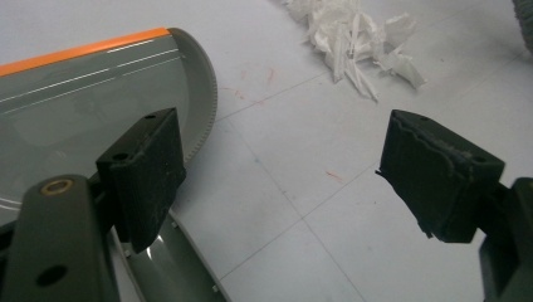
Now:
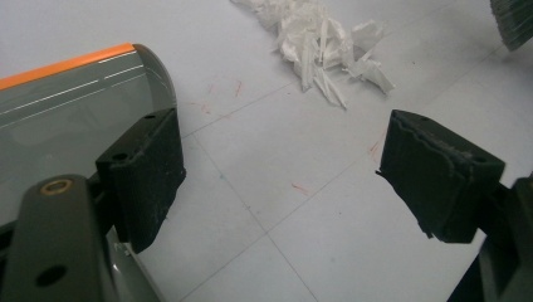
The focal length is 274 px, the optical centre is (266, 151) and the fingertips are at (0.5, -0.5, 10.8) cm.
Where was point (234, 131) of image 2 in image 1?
[268, 117]
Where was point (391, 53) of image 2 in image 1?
[422, 48]
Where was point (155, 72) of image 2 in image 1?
[192, 56]
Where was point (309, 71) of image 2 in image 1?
[341, 62]
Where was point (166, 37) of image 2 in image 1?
[200, 23]
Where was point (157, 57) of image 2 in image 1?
[196, 40]
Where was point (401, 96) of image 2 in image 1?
[431, 91]
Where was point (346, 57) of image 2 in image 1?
[377, 50]
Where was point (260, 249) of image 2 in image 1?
[297, 234]
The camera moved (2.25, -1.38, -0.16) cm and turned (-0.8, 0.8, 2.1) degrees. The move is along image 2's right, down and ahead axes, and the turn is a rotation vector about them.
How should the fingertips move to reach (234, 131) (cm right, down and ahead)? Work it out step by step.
Same point in image 1: (268, 117)
Lens distortion: small
Corrected for the turn = (268, 117) rotated by (0.8, -0.8, -2.1) degrees = (263, 113)
Parallax in x = 263 - 234 = 29 px
Pixels from centre = 263 - 266 = -3 px
Depth = (focal length * move right - pixels from centre * move ahead) / parallax = (274 * 2.25 - (-3) * (-0.16)) / 29 = (616.5 - 0.48) / 29 = 616.02 / 29 = 21.2 cm
Right of the camera = (x - centre x) * depth / focal length = (234 - 266) * 21.2 / 274 = -2.5 cm
Down from the camera = (y - centre y) * depth / focal length = (131 - 151) * 21.2 / 274 = -1.5 cm
Offset = (right, down, depth) - fingertips = (-2.5, -1.5, 21.2) - (0.5, -0.5, 10.8) = (-3.0, -1.0, 10.4) cm
Would closing now pinch that exact spot? no
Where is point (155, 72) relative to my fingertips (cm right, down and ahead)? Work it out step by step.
Same point in image 1: (192, 56)
Lens distortion: small
Corrected for the turn = (192, 56) rotated by (0.8, -0.8, -2.1) degrees = (184, 54)
Parallax in x = 184 - 155 = 29 px
Pixels from centre = 184 - 266 = -82 px
Depth = (focal length * move right - pixels from centre * move ahead) / parallax = (274 * 2.25 - (-82) * (-0.16)) / 29 = (616.5 - 13.12) / 29 = 603.38 / 29 = 20.8 cm
Right of the camera = (x - centre x) * depth / focal length = (155 - 266) * 20.8 / 274 = -8.4 cm
Down from the camera = (y - centre y) * depth / focal length = (72 - 151) * 20.8 / 274 = -6.0 cm
Offset = (right, down, depth) - fingertips = (-8.4, -6.0, 20.8) - (0.5, -0.5, 10.8) = (-8.9, -5.5, 10.0) cm
Would closing now pinch that exact spot? no
